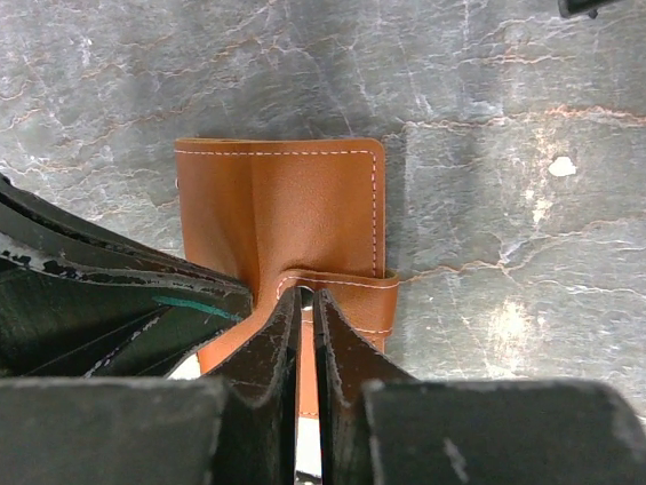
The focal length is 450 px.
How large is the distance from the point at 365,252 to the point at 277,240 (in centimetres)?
3.1

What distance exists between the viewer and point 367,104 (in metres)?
0.147

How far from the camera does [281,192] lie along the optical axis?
0.489 feet

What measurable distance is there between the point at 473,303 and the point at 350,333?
71 mm

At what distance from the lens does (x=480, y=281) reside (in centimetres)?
15.5

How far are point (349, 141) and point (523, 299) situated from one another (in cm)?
7.9

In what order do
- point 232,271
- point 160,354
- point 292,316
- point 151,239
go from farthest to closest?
point 151,239
point 232,271
point 160,354
point 292,316

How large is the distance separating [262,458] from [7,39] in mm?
206

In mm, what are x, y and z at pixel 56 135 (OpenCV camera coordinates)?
(-113, -45, 186)

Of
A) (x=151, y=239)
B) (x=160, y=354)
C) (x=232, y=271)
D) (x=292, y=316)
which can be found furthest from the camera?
(x=151, y=239)

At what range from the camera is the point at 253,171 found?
5.89 inches

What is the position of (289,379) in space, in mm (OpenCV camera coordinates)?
(-6, 25, 81)

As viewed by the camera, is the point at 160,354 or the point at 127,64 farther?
the point at 127,64

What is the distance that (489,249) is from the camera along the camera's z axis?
151mm

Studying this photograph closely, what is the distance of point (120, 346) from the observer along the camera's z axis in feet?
0.416

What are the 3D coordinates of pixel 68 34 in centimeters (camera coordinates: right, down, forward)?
(-9.9, -8.0, 17.0)

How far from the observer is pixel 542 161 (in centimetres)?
13.8

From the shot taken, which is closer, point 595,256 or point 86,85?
point 595,256

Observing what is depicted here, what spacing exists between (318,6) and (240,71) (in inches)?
1.34

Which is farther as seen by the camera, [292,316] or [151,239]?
[151,239]

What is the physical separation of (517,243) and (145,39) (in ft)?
0.489

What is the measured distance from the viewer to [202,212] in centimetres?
16.2

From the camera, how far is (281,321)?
0.113 metres
